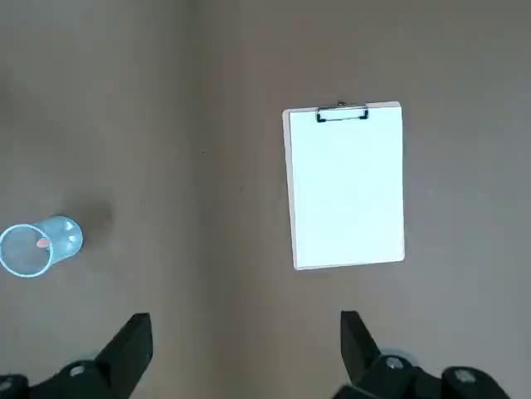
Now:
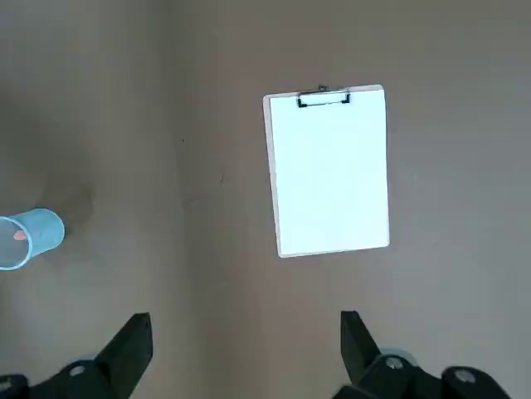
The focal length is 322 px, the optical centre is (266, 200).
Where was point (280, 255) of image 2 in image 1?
[296, 267]
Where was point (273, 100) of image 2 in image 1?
[292, 114]
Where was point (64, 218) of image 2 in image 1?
[83, 227]
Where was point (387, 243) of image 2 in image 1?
[401, 258]
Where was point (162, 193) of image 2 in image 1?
[180, 203]
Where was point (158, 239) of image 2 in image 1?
[175, 249]
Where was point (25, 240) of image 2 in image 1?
[46, 248]
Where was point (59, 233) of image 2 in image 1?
[77, 241]
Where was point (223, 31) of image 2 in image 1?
[245, 47]
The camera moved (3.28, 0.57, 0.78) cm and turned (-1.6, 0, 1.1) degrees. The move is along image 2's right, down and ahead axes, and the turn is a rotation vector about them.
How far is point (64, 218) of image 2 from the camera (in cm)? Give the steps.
In image 1: (83, 227)
Lens distortion: small
With the camera's turn undone = (83, 227) rotated by (1.6, 0, -1.1) degrees = (84, 221)
Shift in x = 84 − 64 = 20 px
Pixels from centre = 84 − 266 = -182 px
Depth = (focal length × move right − pixels from centre × move ahead) ÷ shift = (322 × 3.28 − (-182) × 0.78) ÷ 20 = (1056.16 − (-141.96)) ÷ 20 = 1198.12 ÷ 20 = 59.9 cm
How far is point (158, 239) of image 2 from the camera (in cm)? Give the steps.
In image 1: (175, 249)
Lens distortion: small
With the camera's turn undone = (175, 249) rotated by (1.6, 0, -1.1) degrees = (176, 242)
Shift in x = 176 − 158 = 18 px
Pixels from centre = 176 − 266 = -90 px
Depth = (focal length × move right − pixels from centre × move ahead) ÷ shift = (322 × 3.28 − (-90) × 0.78) ÷ 18 = (1056.16 − (-70.2)) ÷ 18 = 1126.36 ÷ 18 = 62.6 cm
